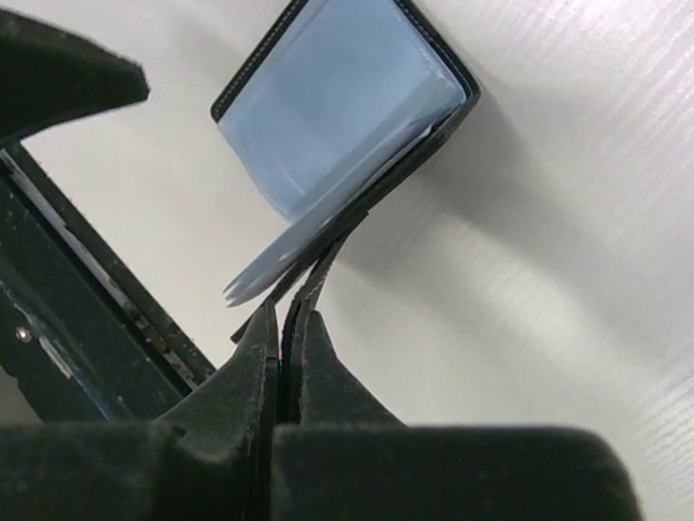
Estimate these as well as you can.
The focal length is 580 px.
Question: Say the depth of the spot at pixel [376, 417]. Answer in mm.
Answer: Estimated at 81 millimetres.

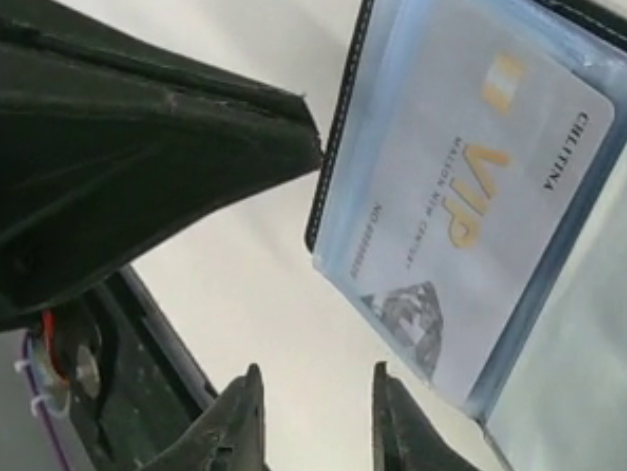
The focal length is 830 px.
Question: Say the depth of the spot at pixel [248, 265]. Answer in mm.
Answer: Estimated at 302 millimetres.

